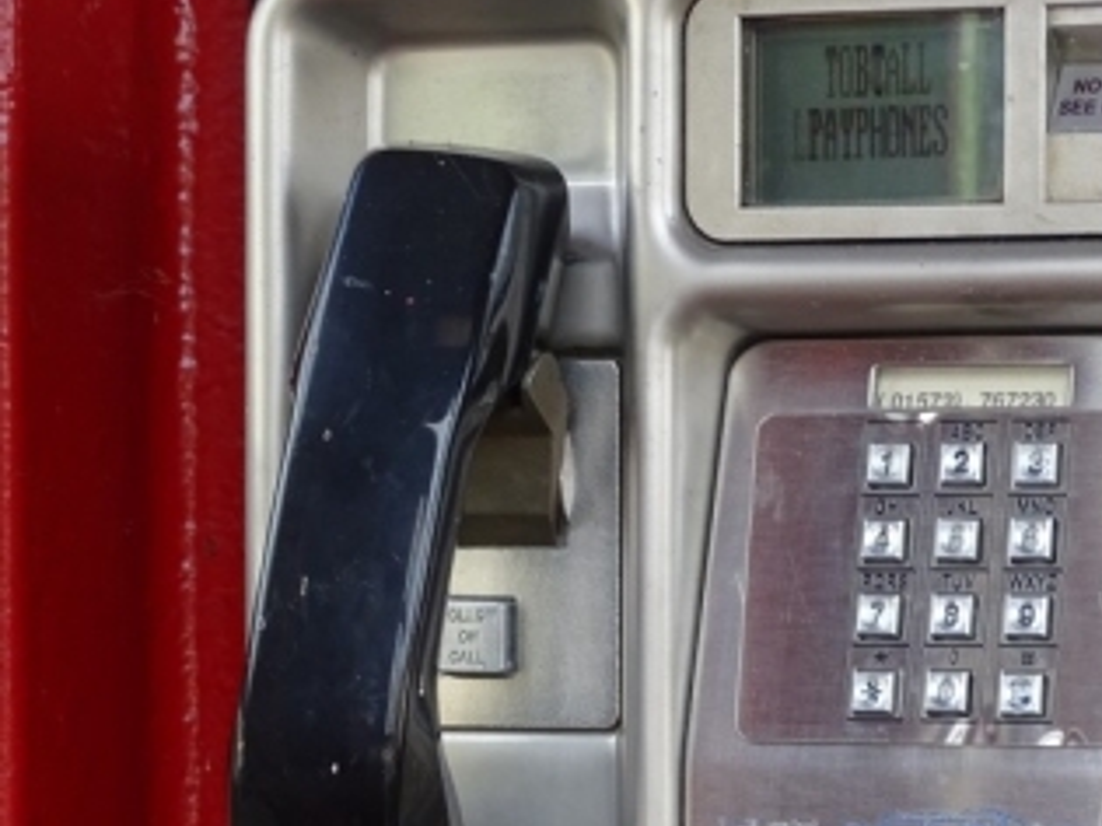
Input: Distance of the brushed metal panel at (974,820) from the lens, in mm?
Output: 1032 millimeters
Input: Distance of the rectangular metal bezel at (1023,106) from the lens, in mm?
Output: 1038 millimeters
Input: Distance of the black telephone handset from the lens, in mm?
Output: 1028 millimeters
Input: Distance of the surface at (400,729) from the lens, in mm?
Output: 1023 millimeters
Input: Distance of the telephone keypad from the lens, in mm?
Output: 1039 millimeters
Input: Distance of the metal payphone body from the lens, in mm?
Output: 1040 millimeters
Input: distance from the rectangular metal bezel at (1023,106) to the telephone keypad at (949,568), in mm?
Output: 114 millimeters
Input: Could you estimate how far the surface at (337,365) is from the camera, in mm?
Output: 1046 millimeters
